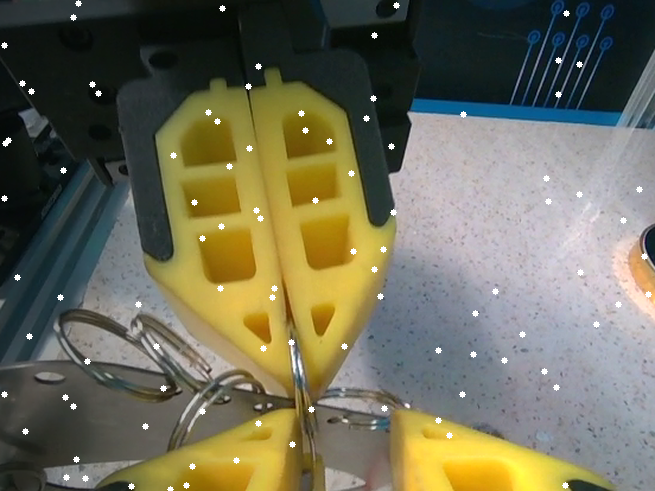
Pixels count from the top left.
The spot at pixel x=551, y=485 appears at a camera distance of 6.0 cm.
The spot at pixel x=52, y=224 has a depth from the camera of 37.0 cm.
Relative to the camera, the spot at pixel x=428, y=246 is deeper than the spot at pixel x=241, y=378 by 29.2 cm.
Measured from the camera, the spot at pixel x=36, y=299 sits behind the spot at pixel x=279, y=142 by 22.2 cm.
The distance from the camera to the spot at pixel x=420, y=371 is 28.9 cm.
